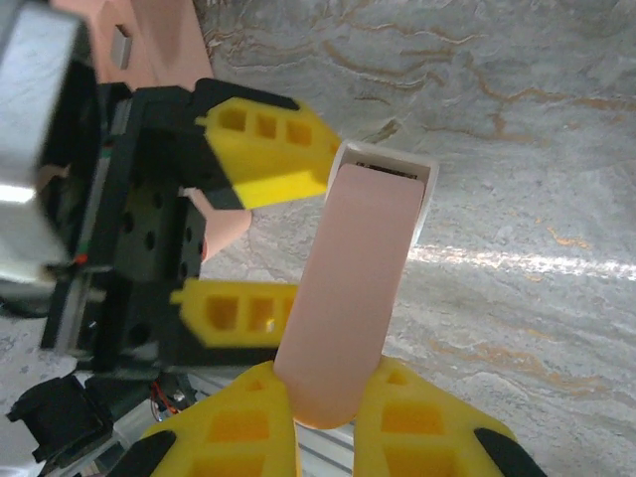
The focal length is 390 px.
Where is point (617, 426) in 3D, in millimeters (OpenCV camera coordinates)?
(129, 81, 166)

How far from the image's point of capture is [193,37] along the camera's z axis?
215 millimetres

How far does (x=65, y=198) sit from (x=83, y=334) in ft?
0.138

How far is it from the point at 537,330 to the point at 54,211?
7.28 inches

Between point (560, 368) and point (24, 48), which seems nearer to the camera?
point (24, 48)

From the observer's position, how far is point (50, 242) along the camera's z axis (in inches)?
3.91

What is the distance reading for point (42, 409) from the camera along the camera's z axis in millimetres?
399

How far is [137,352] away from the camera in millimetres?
111

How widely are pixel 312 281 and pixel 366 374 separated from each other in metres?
0.023

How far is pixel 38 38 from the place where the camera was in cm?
7.2

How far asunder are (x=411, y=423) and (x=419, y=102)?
0.133m

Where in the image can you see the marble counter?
[517, 149]

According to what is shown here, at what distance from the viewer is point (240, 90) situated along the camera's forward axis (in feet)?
0.474

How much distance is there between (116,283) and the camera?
123 millimetres

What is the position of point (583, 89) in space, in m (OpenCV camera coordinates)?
(0.089, -0.050, 0.129)

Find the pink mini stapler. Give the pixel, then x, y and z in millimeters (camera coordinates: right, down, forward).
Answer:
(353, 278), at (8, 9, 86)

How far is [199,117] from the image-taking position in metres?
0.135

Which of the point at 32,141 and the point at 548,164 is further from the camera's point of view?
the point at 548,164

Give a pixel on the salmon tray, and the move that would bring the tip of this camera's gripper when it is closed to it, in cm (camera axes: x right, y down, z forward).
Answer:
(171, 50), offset (-7.8, -13.4, 10.8)

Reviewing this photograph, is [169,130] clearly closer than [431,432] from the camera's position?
No
